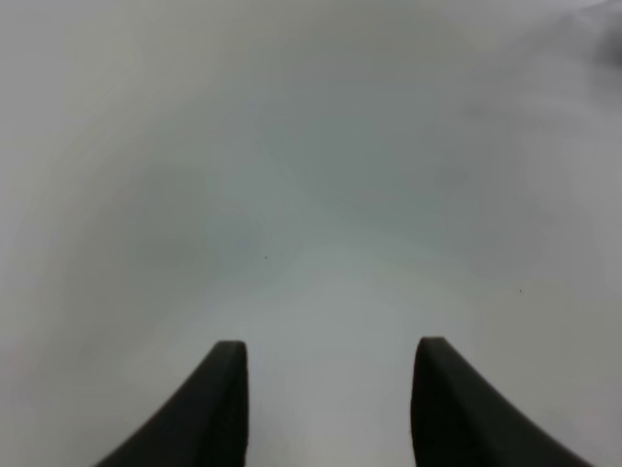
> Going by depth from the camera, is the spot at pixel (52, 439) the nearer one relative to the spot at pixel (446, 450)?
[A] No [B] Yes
[A]
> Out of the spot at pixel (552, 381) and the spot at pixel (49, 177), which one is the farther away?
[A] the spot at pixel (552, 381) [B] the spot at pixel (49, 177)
[B]
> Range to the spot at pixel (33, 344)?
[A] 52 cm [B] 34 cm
[B]
